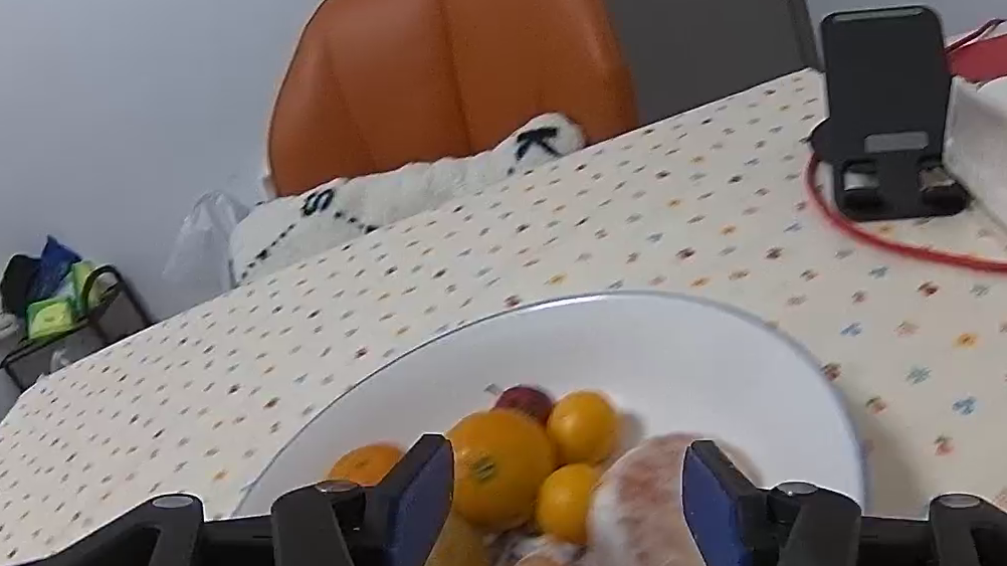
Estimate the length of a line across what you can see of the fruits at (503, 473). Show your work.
True span ≈ 4.0 cm
Edges: (497, 407), (509, 530)
Span in pixels = √((509 - 497)² + (530 - 407)²) = 124 px
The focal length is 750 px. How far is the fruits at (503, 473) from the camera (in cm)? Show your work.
Depth = focal length · true span / span in pixels = 750 · 4.0 / 124 = 24.2 cm
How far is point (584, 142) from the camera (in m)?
0.691
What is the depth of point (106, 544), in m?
0.075
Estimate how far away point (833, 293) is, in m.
0.296
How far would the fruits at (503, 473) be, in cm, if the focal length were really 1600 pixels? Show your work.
Depth = focal length · true span / span in pixels = 1600 · 4.0 / 124 = 51.6 cm
